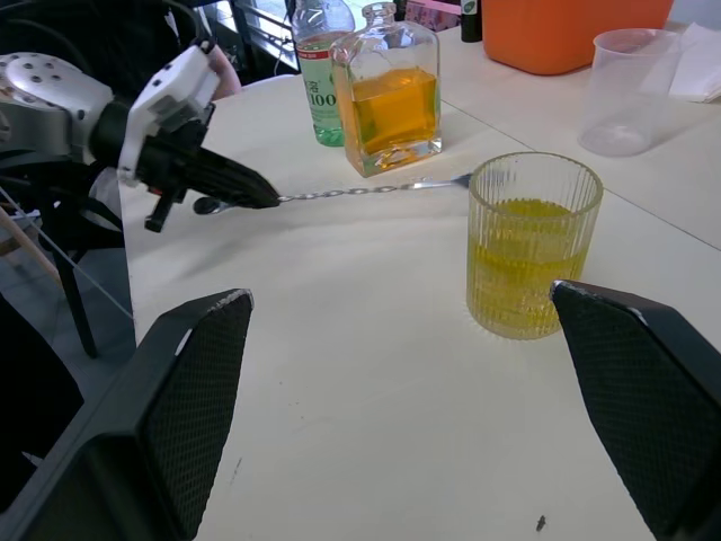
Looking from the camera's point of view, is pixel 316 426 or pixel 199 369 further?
pixel 316 426

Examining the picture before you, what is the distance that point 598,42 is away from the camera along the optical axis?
0.395 metres

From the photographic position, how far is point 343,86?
40.6 cm

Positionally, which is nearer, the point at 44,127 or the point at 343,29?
the point at 44,127

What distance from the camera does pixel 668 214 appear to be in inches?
13.69

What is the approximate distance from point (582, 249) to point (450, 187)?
19.2 cm

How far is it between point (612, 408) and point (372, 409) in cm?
19.0

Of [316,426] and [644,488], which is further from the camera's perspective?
[316,426]

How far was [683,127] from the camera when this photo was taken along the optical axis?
442mm

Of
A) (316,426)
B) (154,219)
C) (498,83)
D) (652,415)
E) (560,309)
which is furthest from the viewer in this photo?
(498,83)

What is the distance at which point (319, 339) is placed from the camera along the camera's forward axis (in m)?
0.300

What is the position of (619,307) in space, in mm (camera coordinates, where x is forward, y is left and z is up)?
(77, -46, -7)

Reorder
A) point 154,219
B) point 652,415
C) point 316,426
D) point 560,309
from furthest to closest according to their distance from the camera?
point 154,219, point 316,426, point 560,309, point 652,415

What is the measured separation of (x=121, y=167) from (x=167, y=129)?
4.3 centimetres

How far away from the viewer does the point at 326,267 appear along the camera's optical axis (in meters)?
0.353

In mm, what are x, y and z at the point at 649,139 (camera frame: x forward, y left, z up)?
(412, -272, 120)

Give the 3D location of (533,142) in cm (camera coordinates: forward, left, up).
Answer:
(46.2, -18.1, 13.0)

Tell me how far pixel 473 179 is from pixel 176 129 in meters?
0.209

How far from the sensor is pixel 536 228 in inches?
8.81

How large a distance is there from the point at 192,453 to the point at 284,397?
208 millimetres

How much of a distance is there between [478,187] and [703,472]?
0.209 m

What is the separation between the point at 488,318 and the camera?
28.3 centimetres

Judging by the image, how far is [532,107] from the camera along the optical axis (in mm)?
521
